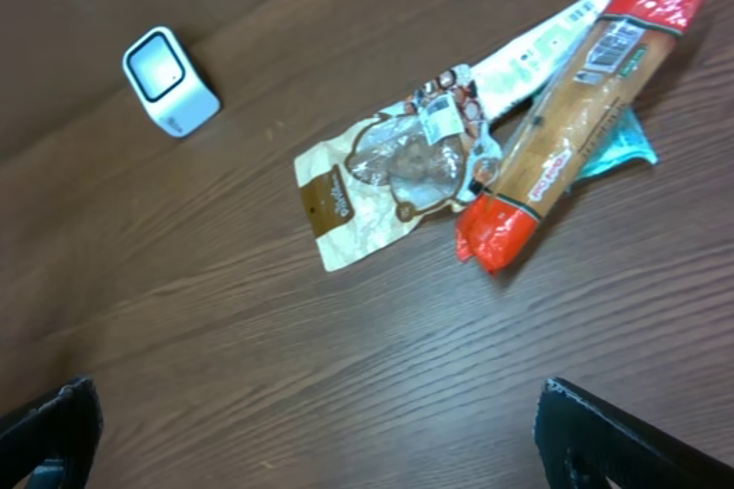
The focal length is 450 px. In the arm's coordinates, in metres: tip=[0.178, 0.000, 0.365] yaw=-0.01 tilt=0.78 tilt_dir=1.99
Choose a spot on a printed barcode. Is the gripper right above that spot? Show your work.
Printed barcode: pixel (620, 38)
Spot straight below the gripper: (469, 370)
Offset right in the image ≈ 0.151 m
Offset up in the image ≈ 0.273 m
Image right, in the arm's axes = (cos(yaw), sin(yaw)) = (cos(-0.01), sin(-0.01)) = (1.000, -0.010)
Image up, in the arm's axes = (-sin(yaw), cos(yaw)) = (0.010, 1.000)
Move = offset right × image right + offset up × image up = 0.151 × (1.000, -0.010) + 0.273 × (0.010, 1.000) = (0.154, 0.271) m
Goal = tip + move = (0.178, 0.000) + (0.154, 0.271) = (0.332, 0.271) m
Length of the move = √(0.154² + 0.271²) = 0.312 m
Lined up (within 0.02 m)? 0.312 ≥ 0.02, so no
